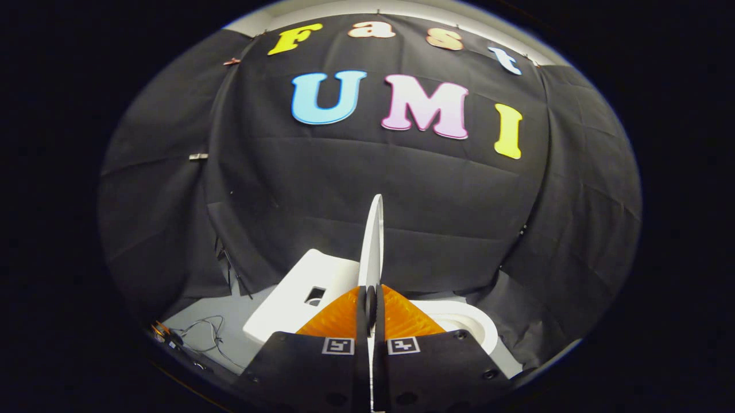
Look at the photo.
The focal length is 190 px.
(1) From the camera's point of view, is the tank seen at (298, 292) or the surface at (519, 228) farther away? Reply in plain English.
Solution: Depth comparison of the surface at (519, 228) and the tank seen at (298, 292): the farther is the surface at (519, 228).
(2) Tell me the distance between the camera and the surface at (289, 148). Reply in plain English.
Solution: The camera is separated from the surface at (289, 148) by 0.766 m.
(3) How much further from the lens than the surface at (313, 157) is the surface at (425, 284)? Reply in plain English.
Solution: The depth of the surface at (425, 284) exceeds that of the surface at (313, 157) by 0.218 m.
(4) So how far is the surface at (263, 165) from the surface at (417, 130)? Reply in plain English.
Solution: From the surface at (263, 165) to the surface at (417, 130) it is 0.766 m.
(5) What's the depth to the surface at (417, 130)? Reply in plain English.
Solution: The distance from the camera to the surface at (417, 130) comes out to 0.695 m.
